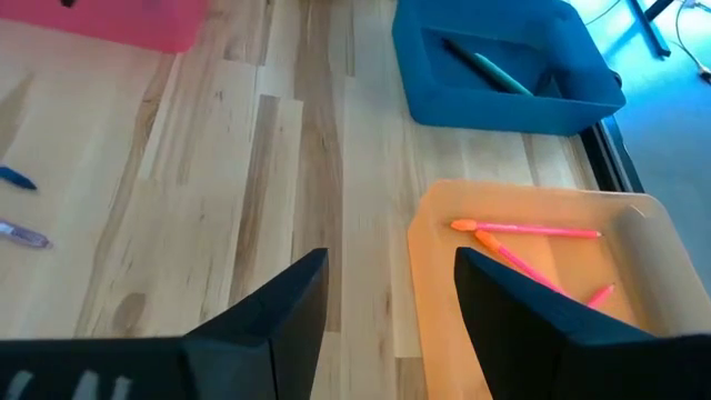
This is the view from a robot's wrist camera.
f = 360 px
In this image, the pink pen at pixel <468, 226> sits on the gripper's right.
Along the gripper's pointing direction, the translucent purple pen at pixel <18, 233> lies ahead of the fingertips by 13.2 cm.
The forward distance from the fingertips along the gripper's pointing direction to the pink pen at pixel <468, 226> is 22.7 cm.
